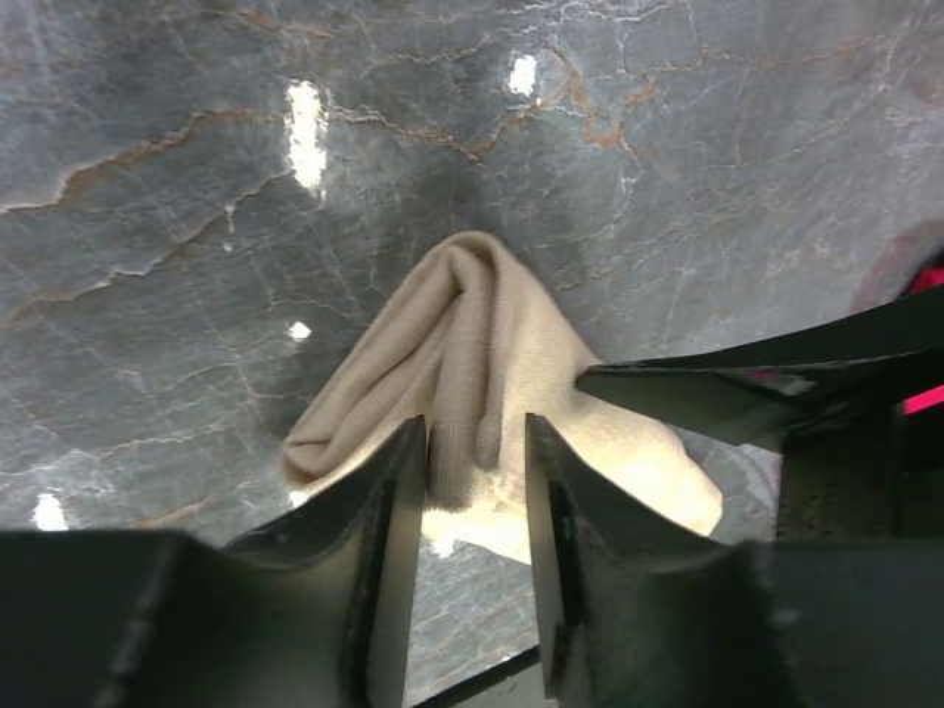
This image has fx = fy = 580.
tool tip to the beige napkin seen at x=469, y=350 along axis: 1.0 inches
